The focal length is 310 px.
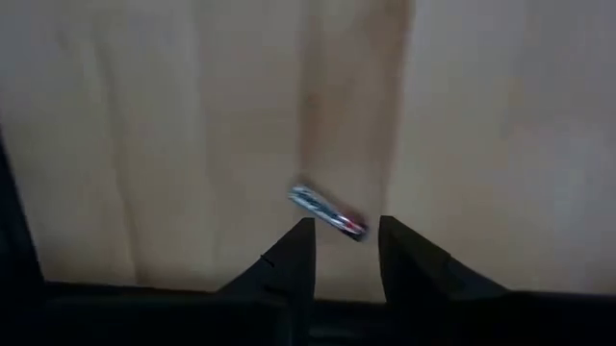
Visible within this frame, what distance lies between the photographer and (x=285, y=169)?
0.16 m

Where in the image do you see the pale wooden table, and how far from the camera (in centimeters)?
(192, 114), 15.0 centimeters

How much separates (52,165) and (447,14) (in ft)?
0.67

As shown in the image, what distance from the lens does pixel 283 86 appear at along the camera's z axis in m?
0.14

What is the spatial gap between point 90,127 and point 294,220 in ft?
0.37

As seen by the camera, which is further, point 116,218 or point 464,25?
point 116,218

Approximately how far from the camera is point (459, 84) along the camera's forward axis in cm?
14.1

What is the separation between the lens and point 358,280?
17.8cm

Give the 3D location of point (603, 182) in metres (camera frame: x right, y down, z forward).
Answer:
(0.145, 0.004, 0.154)

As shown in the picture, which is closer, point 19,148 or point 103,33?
point 103,33

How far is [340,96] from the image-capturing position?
5.71 inches

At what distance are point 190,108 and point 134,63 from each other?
0.03m

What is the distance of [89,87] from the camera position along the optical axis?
148 mm

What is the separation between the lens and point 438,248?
0.250ft

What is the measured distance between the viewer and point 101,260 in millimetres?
182

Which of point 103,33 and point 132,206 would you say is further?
point 132,206

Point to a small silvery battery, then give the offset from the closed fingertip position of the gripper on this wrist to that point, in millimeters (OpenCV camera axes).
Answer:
(327, 211), offset (-2, 1, 54)

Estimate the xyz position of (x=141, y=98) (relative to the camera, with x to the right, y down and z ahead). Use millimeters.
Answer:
(-80, -37, 149)
